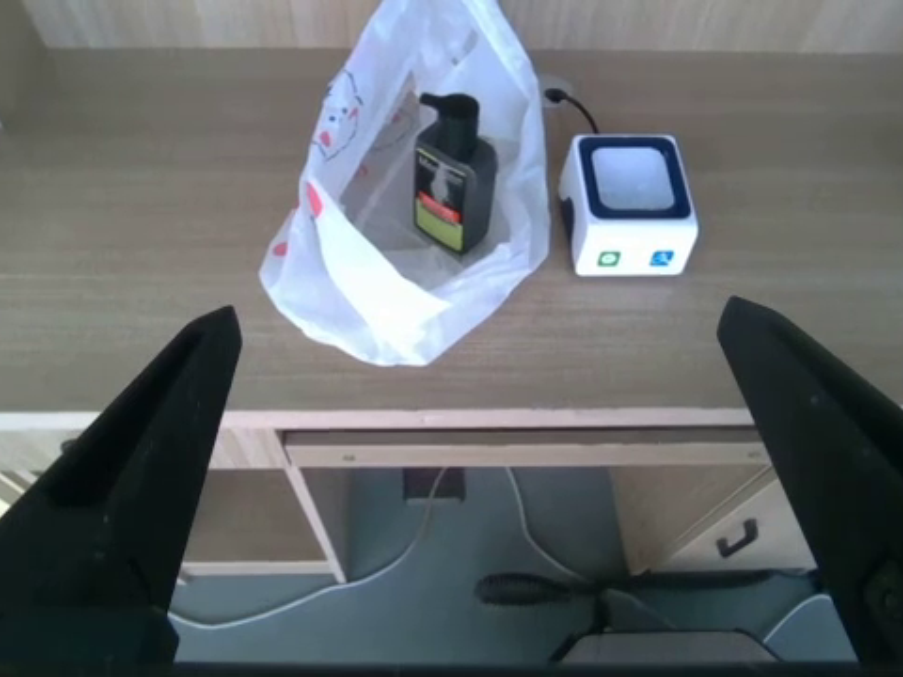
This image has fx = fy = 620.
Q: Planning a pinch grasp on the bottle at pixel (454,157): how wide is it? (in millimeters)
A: about 62 mm
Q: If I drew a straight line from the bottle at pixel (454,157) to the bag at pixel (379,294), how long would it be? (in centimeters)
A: about 12.2 cm
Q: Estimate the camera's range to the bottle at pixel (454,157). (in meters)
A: about 0.444 m
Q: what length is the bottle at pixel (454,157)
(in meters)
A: about 0.124 m
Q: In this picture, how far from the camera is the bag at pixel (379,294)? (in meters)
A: about 0.401 m
